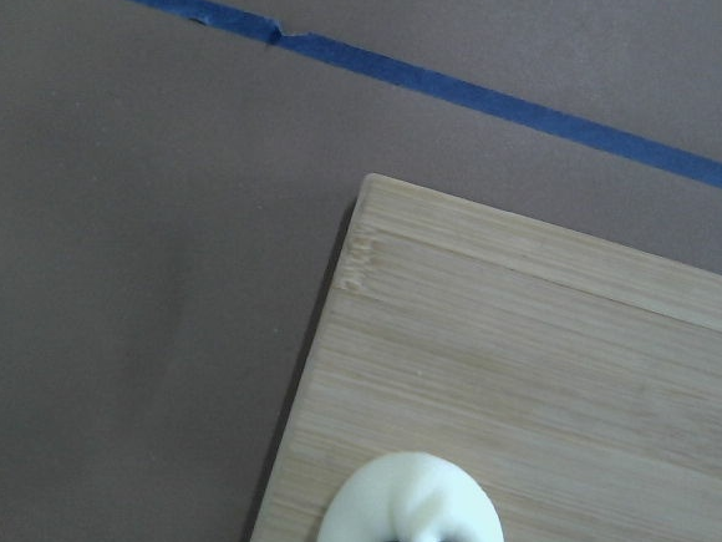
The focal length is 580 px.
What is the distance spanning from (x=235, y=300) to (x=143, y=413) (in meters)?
0.047

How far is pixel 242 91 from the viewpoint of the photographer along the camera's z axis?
8.40 inches

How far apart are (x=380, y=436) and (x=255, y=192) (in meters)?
0.095

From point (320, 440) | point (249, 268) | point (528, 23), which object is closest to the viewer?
point (320, 440)

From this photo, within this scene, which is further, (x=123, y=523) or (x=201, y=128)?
(x=201, y=128)

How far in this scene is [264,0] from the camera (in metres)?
0.220

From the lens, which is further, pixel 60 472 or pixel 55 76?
pixel 55 76

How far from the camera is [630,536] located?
0.177 meters

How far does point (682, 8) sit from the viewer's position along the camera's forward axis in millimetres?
228

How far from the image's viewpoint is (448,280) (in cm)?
18.9

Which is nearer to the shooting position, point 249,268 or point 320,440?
point 320,440

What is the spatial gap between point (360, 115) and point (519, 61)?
6.6 centimetres

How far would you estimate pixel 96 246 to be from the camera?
202 millimetres

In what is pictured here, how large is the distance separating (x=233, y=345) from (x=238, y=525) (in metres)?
0.058

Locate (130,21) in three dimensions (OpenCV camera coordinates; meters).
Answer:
(-0.086, -0.093, 0.216)

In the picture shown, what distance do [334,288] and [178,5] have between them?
12.5 cm

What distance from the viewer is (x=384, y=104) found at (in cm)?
21.5

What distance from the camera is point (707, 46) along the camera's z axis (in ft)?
0.740

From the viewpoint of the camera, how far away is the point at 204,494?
18.9 centimetres

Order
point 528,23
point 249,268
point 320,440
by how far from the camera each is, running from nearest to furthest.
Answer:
point 320,440
point 249,268
point 528,23

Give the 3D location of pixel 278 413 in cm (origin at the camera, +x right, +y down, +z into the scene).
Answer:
(-2.8, 4.8, 19.4)

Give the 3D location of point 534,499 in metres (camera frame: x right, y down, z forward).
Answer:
(0.054, 0.071, 0.178)

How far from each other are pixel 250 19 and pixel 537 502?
0.646 feet
